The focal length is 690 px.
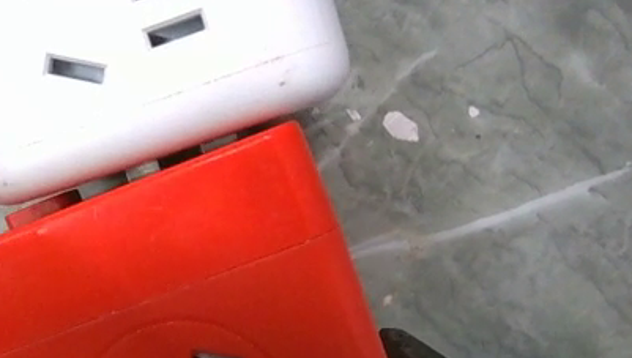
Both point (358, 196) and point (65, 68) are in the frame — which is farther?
point (358, 196)

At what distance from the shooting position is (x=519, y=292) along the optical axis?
158mm

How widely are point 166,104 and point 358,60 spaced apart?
6.8cm

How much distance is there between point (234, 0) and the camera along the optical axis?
91mm

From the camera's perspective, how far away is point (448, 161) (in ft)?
0.51

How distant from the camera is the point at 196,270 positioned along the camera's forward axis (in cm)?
9.0

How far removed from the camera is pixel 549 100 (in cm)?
15.5

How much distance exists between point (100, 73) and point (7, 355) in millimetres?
41

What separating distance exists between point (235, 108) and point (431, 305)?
8.3 centimetres

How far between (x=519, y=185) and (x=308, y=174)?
0.253 feet

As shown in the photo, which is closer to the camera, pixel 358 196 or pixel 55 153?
pixel 55 153

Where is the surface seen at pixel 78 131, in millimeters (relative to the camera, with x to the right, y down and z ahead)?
(-32, -6, 89)

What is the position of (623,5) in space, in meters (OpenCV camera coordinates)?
(0.062, -0.035, 0.155)

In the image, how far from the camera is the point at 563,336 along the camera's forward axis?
0.16 metres

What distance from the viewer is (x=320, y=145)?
0.15 metres

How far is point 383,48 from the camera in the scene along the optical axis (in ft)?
0.49

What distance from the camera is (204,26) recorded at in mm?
92

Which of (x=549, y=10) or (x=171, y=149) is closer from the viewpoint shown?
(x=171, y=149)

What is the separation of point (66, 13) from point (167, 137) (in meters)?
0.02

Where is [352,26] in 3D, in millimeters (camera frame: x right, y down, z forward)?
(7, -32, 150)

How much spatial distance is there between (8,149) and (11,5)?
1.9 centimetres
